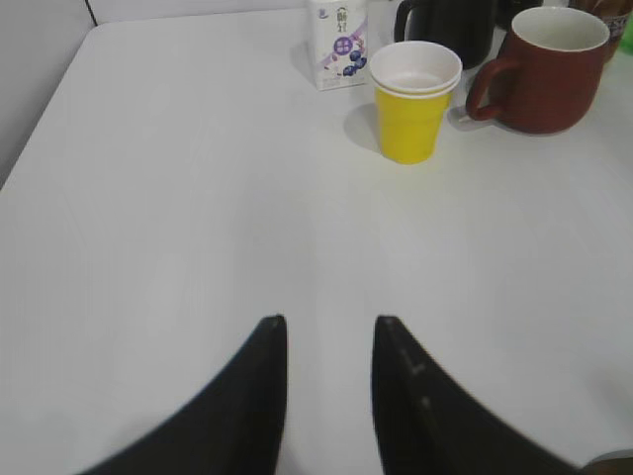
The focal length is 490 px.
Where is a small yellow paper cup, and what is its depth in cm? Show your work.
Pixel: (414, 103)
Opposite edges: (415, 41), (415, 163)
Size in the image = 163 - 41 = 122 px
Physical size: about 10.2 cm
Depth = focal length * physical size / size in the image = 490 * 10.2 / 122 = 41.0 cm
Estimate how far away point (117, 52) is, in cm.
59.3
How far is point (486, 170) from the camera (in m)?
0.418
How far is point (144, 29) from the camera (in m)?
0.633
